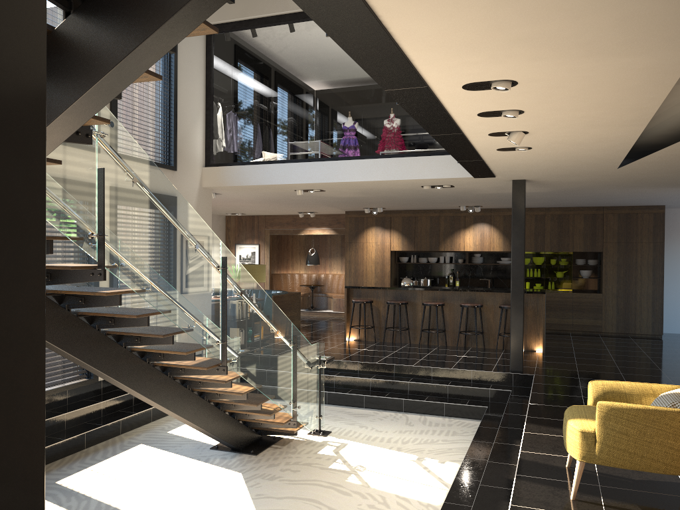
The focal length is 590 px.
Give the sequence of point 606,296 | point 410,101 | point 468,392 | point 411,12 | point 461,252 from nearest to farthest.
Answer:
point 411,12 → point 410,101 → point 468,392 → point 606,296 → point 461,252

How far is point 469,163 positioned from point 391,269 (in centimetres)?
740

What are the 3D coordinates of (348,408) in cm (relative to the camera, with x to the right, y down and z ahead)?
(13, 205, 829)

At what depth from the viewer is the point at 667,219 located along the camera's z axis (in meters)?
12.7

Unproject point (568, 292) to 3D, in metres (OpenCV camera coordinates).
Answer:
(4.92, 0.63, 12.66)

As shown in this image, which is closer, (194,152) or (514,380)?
(514,380)

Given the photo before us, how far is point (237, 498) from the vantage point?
205 inches

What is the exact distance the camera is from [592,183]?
28.2 feet

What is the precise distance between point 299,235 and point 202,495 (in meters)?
11.9

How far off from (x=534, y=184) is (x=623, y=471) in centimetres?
524

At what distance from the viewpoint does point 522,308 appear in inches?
324

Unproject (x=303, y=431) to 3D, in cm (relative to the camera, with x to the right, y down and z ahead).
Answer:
(-45, 206, 717)

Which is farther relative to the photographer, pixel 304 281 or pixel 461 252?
pixel 304 281

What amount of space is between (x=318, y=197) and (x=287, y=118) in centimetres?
2304

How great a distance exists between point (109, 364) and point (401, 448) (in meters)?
3.45

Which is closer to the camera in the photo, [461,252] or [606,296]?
[606,296]

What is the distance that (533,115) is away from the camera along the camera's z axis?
453cm

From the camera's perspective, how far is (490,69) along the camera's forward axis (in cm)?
342

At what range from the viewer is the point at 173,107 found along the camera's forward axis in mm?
8743

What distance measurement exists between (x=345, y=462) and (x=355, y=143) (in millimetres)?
26987

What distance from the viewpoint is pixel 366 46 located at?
119 inches

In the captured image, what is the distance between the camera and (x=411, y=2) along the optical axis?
8.32 ft

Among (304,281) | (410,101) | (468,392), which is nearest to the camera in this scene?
(410,101)
